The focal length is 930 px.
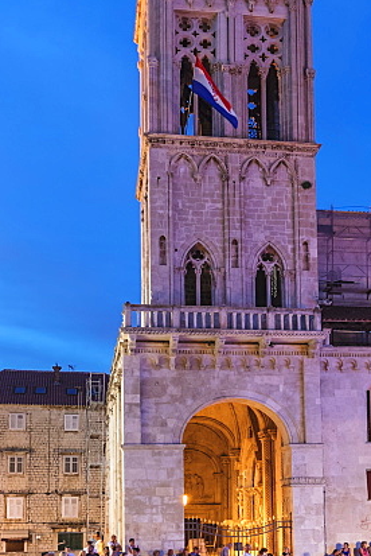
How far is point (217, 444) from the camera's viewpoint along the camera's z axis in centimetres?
3996

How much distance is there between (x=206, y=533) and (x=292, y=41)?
20613 mm

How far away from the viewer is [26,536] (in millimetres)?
45795

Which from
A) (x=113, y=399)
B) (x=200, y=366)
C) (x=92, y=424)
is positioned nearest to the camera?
(x=200, y=366)

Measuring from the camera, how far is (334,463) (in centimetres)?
2948

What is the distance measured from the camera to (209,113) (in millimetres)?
32608

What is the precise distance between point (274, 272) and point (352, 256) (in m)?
6.92

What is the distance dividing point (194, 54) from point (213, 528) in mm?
19440

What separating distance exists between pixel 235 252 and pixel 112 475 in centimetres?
1086

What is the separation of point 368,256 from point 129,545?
51.6ft

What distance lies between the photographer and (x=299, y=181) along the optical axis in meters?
30.9

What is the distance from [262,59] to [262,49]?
392 mm

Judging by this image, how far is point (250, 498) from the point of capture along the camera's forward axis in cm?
3535

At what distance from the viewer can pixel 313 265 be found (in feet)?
99.8

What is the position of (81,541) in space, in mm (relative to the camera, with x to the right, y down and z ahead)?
(-5102, 12927, 46655)

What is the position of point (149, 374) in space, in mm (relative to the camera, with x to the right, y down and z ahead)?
(-1050, 2865, 27960)

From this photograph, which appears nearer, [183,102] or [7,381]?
[183,102]

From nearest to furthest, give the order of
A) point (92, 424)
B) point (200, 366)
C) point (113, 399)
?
point (200, 366) → point (113, 399) → point (92, 424)

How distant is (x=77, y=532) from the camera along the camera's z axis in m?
46.4

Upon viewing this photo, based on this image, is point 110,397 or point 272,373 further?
point 110,397

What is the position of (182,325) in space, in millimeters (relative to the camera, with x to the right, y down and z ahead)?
(-91, 1404, 28244)

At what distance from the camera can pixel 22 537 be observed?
45.7 m

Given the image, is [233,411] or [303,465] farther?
[233,411]
